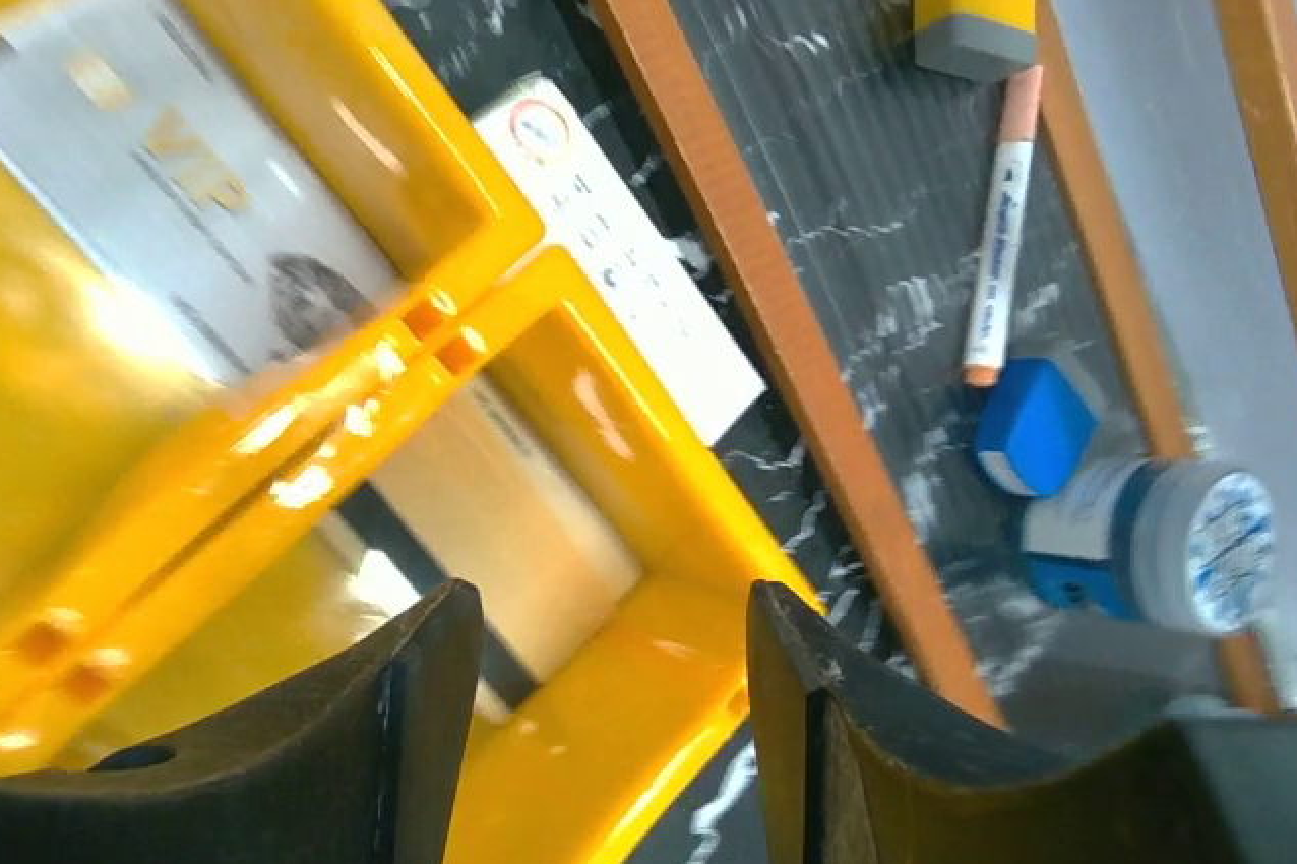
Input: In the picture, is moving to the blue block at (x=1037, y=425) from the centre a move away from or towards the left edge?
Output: away from
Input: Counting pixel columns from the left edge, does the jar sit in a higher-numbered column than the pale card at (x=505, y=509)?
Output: yes
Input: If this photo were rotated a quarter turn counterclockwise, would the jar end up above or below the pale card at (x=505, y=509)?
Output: above
